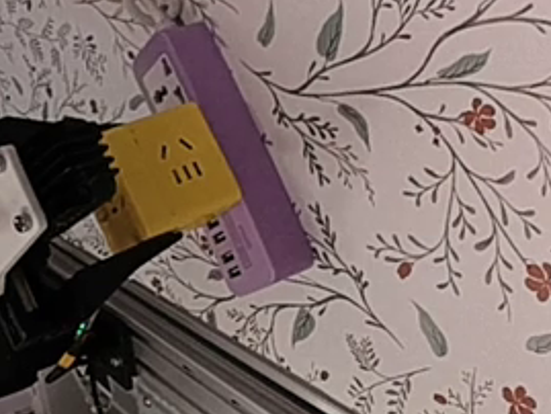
(1) I'd like the distance from the camera to point (3, 39). Give it in centimeters.
Solution: 64.1 centimeters
(2) I'd like the distance from the camera to point (359, 31). Give it in centimeters.
Solution: 32.3 centimeters
(3) I'd like the distance from the camera to point (343, 134). Give it in centimeters.
Solution: 35.1 centimeters
(4) I'd like the distance from the camera to point (527, 396). Give it in centimeters.
Solution: 30.5 centimeters
(5) I'd like the distance from the camera to point (138, 396). Give it in centimeters.
Solution: 62.9 centimeters
(6) I'd like the distance from the camera to point (537, 240). Give it in centimeters.
Solution: 28.2 centimeters
(7) depth from camera for point (123, 203)
Give it in centimeters.
Solution: 34.3 centimeters
(8) Please determine how far apart point (537, 240) and point (343, 134) are. Give it in centimeters.
Solution: 11.4 centimeters
